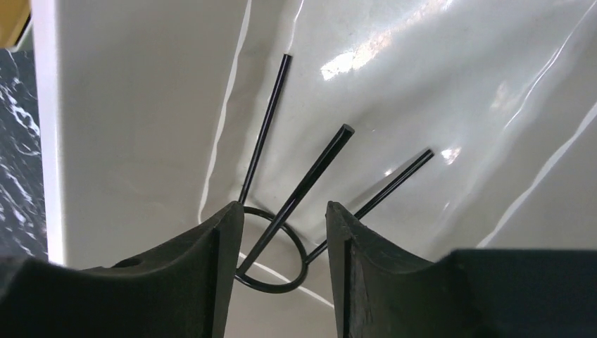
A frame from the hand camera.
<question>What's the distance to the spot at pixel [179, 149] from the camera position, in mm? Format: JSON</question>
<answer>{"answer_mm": 187}</answer>
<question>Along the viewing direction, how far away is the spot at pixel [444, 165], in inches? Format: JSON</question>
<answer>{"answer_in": 8.1}</answer>
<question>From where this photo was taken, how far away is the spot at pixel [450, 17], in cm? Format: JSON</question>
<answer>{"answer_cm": 17.5}</answer>
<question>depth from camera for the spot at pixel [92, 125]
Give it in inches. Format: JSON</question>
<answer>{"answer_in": 5.0}</answer>
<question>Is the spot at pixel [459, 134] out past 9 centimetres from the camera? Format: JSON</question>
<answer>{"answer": true}</answer>
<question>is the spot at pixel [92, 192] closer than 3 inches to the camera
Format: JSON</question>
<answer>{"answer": false}</answer>
